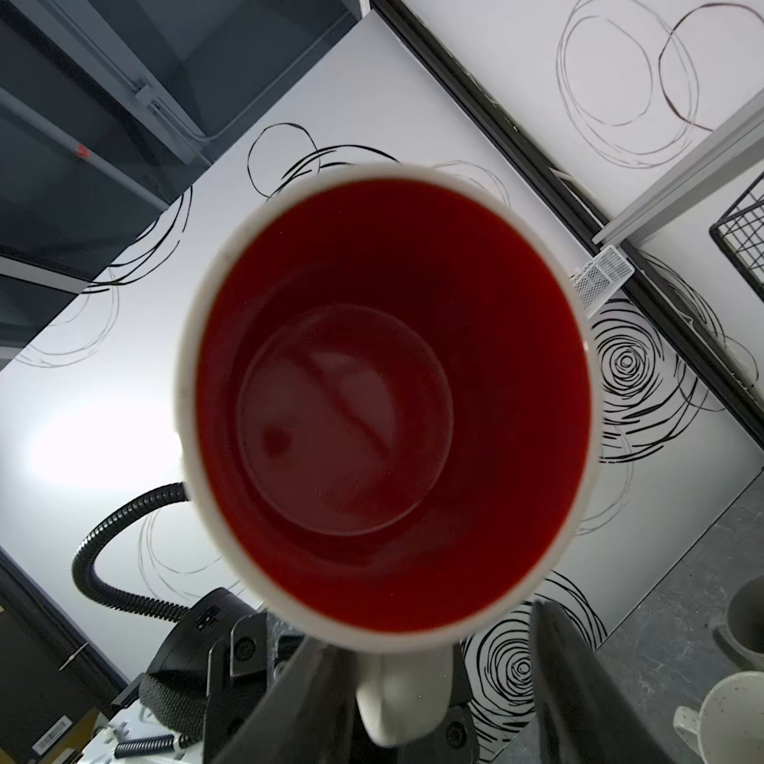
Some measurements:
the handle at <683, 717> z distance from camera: 0.382 m.
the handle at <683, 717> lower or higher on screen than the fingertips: Lower.
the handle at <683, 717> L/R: Right.
